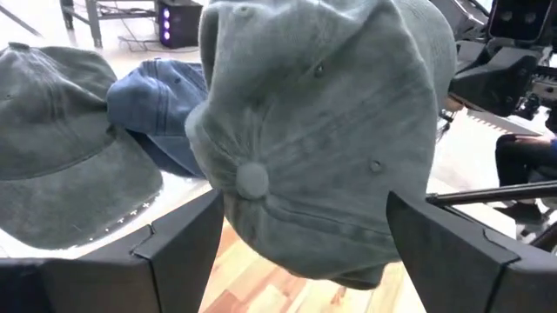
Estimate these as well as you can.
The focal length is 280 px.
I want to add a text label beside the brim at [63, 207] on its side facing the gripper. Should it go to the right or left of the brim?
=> Right
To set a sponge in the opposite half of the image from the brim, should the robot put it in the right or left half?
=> Right
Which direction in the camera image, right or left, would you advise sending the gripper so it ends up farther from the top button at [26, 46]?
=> Right
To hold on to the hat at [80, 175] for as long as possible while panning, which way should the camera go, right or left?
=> Left
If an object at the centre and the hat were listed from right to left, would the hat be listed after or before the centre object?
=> After
